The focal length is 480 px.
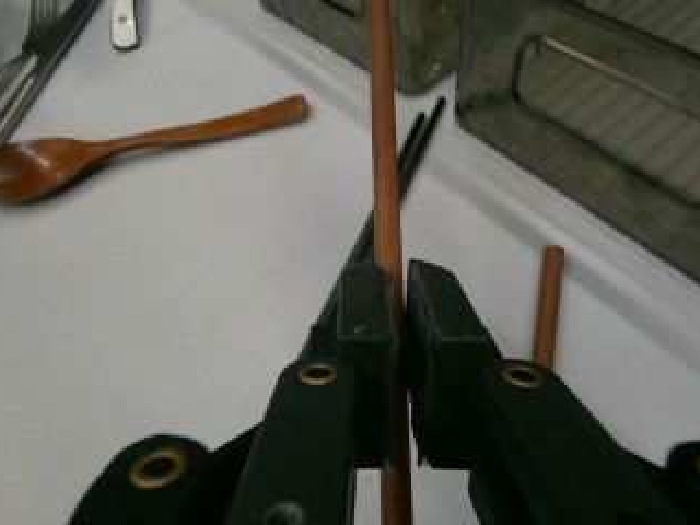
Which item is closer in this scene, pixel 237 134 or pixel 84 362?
pixel 84 362

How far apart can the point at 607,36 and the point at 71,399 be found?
0.23 meters

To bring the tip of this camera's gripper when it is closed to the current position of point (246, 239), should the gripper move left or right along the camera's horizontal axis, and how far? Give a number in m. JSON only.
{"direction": "left", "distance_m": 0.055}

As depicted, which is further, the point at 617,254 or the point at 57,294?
the point at 57,294

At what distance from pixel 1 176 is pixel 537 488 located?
27.9cm

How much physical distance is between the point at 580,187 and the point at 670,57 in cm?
6.3

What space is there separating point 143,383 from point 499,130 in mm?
182

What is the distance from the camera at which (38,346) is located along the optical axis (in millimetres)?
199

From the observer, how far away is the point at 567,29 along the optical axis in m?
0.15

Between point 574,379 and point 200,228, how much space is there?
0.17 m

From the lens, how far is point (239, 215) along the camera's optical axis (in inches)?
8.76

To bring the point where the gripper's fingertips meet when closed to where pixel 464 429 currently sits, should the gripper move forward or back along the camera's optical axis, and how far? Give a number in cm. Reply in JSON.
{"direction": "back", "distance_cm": 3.8}

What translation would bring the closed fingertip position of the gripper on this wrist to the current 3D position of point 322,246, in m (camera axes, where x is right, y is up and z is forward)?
(-0.020, 0.014, 0.094)

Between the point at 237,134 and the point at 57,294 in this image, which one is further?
the point at 237,134

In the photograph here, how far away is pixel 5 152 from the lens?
242 mm

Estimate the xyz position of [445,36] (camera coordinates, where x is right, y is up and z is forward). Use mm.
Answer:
(46, 111, 232)

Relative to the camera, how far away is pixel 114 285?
0.692 ft

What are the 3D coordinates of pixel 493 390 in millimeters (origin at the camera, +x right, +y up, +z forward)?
(20, -18, 66)

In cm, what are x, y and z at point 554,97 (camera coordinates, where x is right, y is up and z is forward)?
(7.8, 6.3, 18.1)

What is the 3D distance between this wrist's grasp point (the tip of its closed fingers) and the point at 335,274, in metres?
0.09

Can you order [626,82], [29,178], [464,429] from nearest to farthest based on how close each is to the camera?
[464,429] < [626,82] < [29,178]

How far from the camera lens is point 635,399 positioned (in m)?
0.16

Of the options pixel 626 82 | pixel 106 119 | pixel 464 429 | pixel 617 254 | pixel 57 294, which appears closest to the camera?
pixel 464 429

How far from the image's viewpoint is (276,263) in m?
0.20

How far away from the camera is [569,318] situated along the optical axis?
0.571 feet

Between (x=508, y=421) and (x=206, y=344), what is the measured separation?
0.15m

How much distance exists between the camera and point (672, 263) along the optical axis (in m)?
0.18
